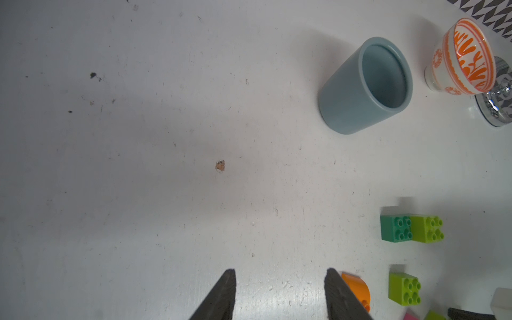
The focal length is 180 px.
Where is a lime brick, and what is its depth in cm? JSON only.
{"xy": [404, 283], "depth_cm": 23.7}
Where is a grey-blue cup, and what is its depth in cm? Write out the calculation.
Position in the image: (367, 91)
Endpoints: (341, 65), (391, 115)
Apparent size = √((391 - 341)² + (115 - 65)²) = 71 px
True size ≈ 7.3 cm
Distance from the camera = focal length × true size / apparent size = 180 × 7.3 / 71 = 18.5 cm
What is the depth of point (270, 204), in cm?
20.4
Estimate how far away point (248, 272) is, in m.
0.187
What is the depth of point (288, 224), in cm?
20.8
